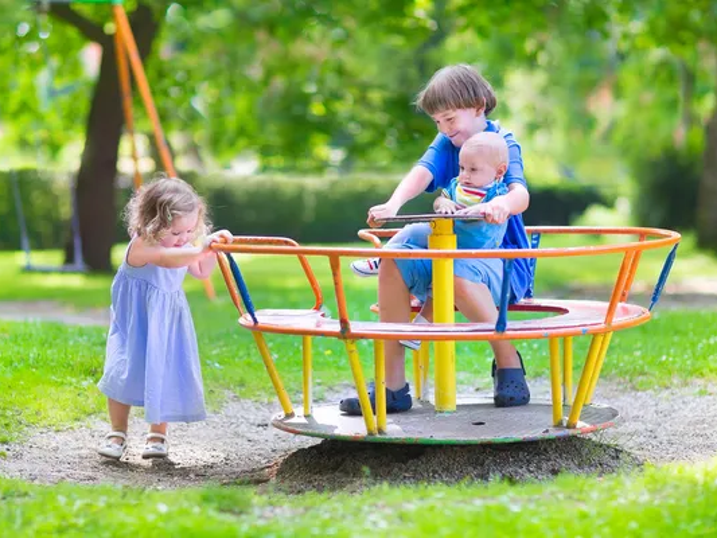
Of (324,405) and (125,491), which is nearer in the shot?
(125,491)

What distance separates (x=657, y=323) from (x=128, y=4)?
1074 centimetres

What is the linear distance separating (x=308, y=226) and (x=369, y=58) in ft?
13.1

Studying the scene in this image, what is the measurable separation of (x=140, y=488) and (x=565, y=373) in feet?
7.40

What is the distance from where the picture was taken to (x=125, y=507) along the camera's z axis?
13.1 ft

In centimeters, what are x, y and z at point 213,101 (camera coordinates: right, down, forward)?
(-243, -280, 2020)

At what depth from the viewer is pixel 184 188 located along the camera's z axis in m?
5.38

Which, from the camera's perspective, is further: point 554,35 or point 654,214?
point 654,214

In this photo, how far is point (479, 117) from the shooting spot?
209 inches

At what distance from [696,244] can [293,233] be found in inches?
393

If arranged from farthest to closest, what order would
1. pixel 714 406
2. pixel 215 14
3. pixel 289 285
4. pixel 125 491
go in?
pixel 215 14 > pixel 289 285 > pixel 714 406 > pixel 125 491

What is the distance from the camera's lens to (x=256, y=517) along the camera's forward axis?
12.9 feet

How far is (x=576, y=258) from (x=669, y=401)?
1474 cm

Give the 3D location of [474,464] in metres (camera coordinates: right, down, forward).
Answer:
(0.47, 0.80, 4.92)

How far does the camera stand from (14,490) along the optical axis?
435 cm

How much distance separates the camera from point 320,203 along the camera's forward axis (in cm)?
2697

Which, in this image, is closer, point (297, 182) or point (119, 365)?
point (119, 365)

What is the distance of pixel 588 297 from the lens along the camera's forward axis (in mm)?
14112

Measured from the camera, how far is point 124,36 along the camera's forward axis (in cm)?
1140

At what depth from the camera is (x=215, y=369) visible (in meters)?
7.54

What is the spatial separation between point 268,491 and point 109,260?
504 inches

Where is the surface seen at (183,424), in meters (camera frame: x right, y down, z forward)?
(-0.94, 0.83, 6.48)

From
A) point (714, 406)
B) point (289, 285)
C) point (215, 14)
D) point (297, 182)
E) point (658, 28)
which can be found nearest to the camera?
point (714, 406)
